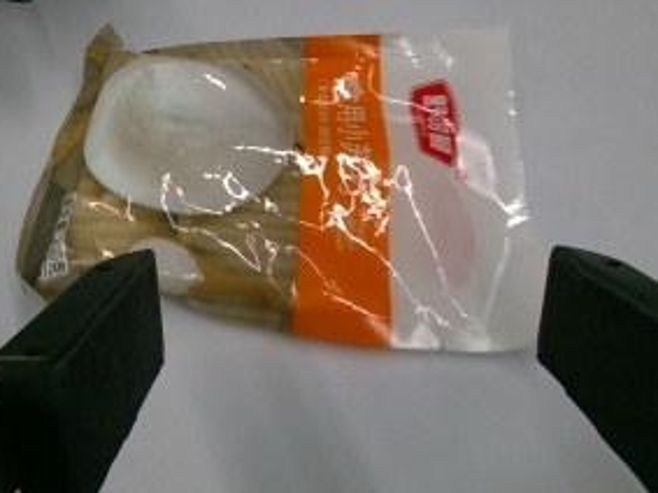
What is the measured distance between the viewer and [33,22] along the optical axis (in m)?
0.265

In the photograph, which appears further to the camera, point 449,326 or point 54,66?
point 54,66

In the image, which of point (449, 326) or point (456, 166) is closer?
point (449, 326)

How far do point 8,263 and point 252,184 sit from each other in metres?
0.105

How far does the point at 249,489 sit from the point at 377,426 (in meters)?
0.048

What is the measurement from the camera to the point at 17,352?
62 millimetres

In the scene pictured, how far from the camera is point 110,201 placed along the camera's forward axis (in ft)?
0.600

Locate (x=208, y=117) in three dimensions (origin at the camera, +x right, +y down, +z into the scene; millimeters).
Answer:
(-50, -54, 208)

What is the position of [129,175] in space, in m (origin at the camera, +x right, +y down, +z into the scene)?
(-0.076, -0.027, 0.188)

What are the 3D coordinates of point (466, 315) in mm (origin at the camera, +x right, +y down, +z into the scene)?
(53, 27, 200)

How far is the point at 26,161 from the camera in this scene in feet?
0.734

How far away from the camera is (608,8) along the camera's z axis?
0.973 feet

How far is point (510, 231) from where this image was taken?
22.0 centimetres

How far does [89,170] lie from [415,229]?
5.14 inches

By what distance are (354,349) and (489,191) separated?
94 millimetres

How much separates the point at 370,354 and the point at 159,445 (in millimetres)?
81

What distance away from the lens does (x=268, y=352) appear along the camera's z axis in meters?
0.190

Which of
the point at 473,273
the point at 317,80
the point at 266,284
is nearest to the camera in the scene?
the point at 266,284

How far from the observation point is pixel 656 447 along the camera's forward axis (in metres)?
0.074

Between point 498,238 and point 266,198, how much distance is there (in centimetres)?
10.0

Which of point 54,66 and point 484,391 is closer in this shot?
point 484,391

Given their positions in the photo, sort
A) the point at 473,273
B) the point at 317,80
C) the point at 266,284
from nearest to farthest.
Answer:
the point at 266,284 < the point at 473,273 < the point at 317,80

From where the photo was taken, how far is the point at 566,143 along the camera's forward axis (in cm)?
24.7
